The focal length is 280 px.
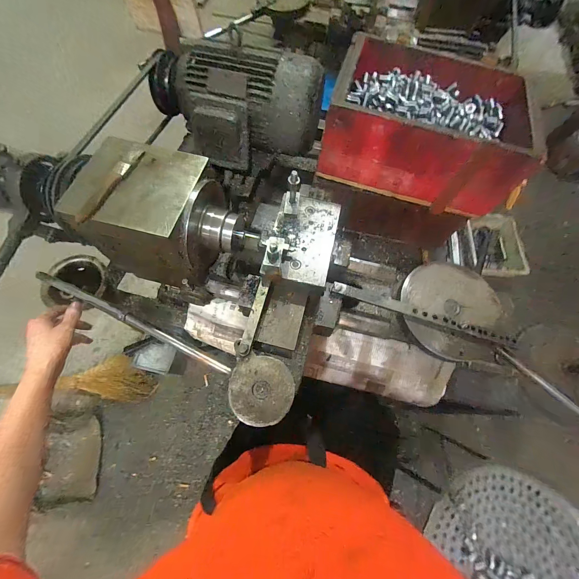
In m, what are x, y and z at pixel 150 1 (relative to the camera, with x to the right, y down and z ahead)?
(-0.344, -0.713, 0.685)

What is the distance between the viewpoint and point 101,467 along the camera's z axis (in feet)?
3.788

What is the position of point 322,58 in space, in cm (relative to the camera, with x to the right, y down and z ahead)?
(12.1, -85.4, 102.4)

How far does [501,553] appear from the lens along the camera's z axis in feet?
1.907

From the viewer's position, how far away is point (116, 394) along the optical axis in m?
1.198

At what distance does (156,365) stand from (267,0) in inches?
49.19

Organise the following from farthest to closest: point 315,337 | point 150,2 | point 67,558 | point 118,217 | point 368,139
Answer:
point 67,558, point 150,2, point 315,337, point 368,139, point 118,217

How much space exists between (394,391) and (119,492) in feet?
3.999

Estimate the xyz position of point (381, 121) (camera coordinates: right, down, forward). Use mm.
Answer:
(153, -279, 461)

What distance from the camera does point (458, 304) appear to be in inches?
20.44

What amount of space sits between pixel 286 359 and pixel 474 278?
39.7cm

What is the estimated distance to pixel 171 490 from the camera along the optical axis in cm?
112.2

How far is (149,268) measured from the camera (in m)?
0.507

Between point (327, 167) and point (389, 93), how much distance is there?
17.3cm

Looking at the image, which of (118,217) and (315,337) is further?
(315,337)

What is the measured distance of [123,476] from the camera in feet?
3.766

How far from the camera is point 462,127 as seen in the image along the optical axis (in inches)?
20.75

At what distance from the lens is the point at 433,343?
0.501 meters

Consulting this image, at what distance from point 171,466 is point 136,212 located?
3.854 ft

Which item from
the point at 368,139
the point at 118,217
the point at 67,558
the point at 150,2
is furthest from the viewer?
the point at 67,558

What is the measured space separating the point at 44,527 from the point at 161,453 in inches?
18.78

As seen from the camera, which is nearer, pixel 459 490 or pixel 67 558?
pixel 459 490

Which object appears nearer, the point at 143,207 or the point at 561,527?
the point at 143,207
